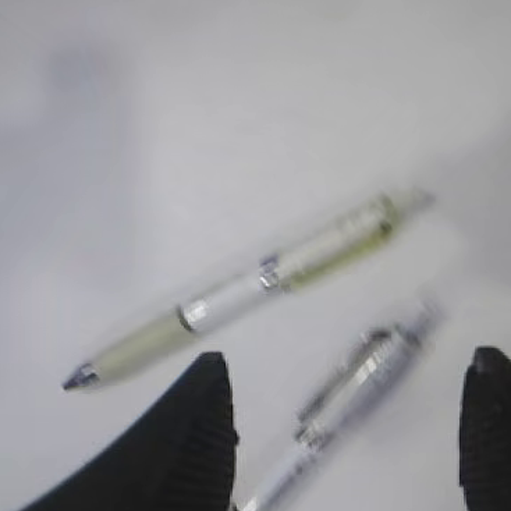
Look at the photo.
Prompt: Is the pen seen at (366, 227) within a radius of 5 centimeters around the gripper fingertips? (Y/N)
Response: N

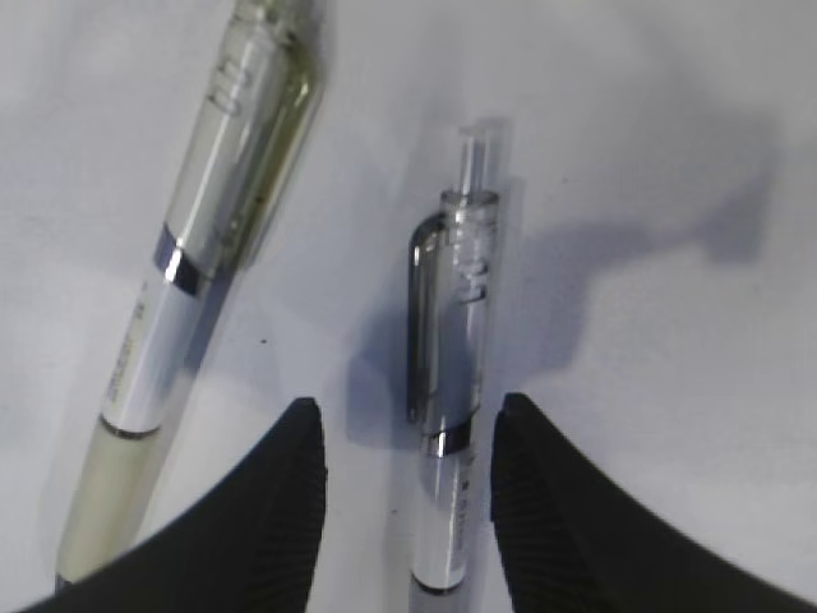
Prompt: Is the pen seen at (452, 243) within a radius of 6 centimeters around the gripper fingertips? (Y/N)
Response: Y

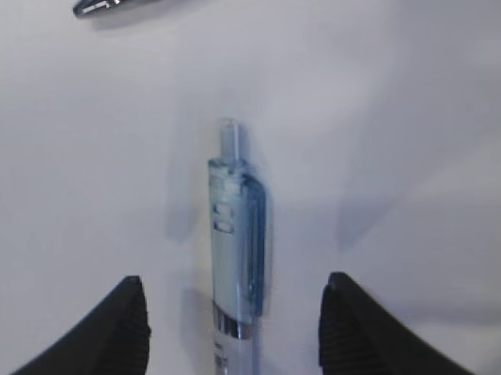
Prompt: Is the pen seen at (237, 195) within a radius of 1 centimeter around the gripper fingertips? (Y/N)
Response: N

